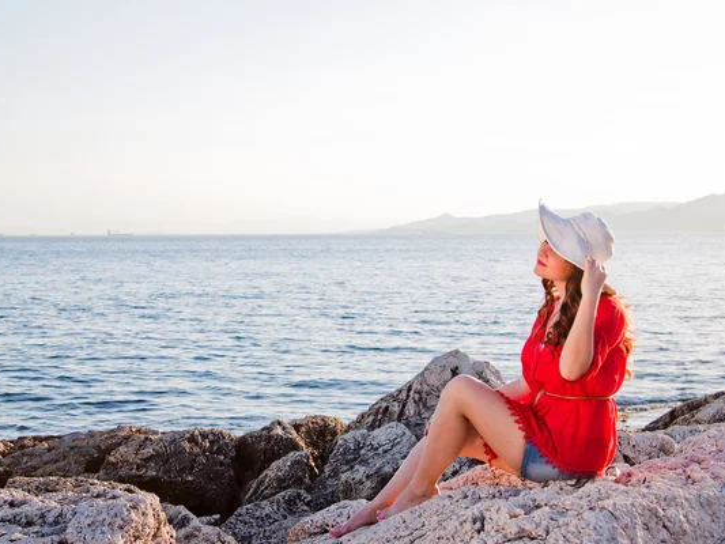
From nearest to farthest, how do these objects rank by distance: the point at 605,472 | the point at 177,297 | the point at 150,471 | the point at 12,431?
the point at 605,472 < the point at 150,471 < the point at 12,431 < the point at 177,297

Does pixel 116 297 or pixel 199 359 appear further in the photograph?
pixel 116 297

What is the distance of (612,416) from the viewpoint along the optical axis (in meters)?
4.65

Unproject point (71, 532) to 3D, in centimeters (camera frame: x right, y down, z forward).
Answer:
(-131, 117, 398)

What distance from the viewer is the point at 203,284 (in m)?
56.3

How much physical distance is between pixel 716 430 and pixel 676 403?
10403 mm

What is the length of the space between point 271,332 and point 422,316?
278 inches

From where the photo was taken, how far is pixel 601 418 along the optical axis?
4.58m

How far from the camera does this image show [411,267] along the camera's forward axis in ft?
262

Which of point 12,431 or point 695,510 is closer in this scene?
point 695,510

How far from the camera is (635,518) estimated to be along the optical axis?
3.68 meters

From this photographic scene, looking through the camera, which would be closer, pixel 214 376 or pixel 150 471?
pixel 150 471

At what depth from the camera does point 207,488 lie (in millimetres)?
8306

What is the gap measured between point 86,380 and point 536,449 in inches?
691

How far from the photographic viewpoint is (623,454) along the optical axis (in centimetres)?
592

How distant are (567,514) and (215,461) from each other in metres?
5.32

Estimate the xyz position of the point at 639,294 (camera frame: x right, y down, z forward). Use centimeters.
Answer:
(1347, 109, 4332)

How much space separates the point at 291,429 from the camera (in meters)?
9.40

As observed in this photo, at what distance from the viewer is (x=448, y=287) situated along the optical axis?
51180 mm

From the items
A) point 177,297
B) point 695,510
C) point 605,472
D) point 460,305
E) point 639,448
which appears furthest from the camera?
point 177,297

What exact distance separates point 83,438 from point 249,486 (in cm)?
224

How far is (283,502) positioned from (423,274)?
60.7 m

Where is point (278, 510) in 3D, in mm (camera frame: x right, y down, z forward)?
(-658, 1864, 6920)
